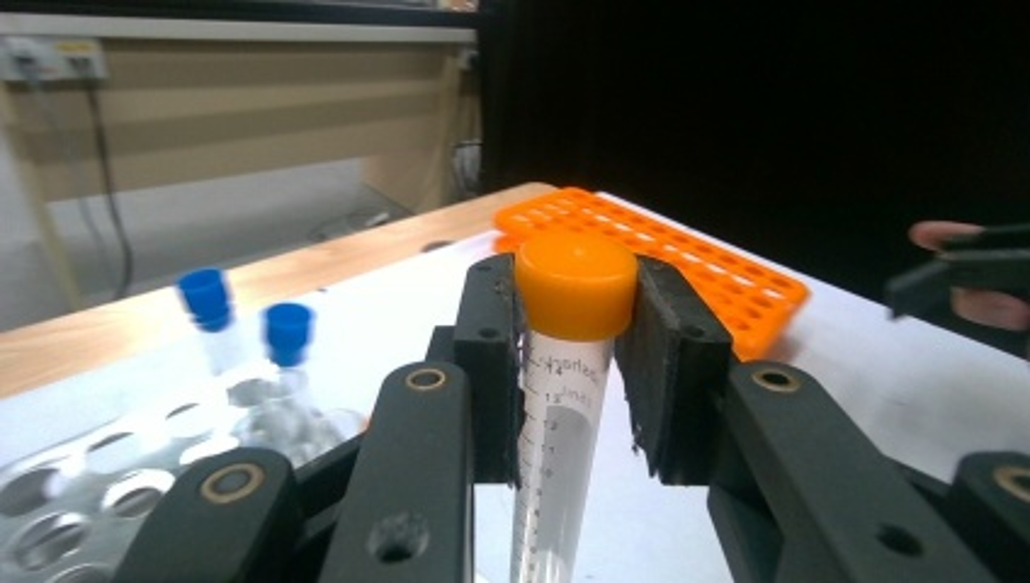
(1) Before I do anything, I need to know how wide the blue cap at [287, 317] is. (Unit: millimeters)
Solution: Roughly 14 mm.
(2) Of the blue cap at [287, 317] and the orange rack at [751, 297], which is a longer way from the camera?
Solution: Looks like the orange rack.
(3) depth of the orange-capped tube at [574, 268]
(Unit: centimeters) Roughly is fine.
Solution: It's about 10 cm away.
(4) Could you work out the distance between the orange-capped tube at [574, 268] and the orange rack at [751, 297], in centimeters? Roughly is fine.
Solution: Best guess: 34 cm.
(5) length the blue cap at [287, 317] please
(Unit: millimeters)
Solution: It's 21 mm long.
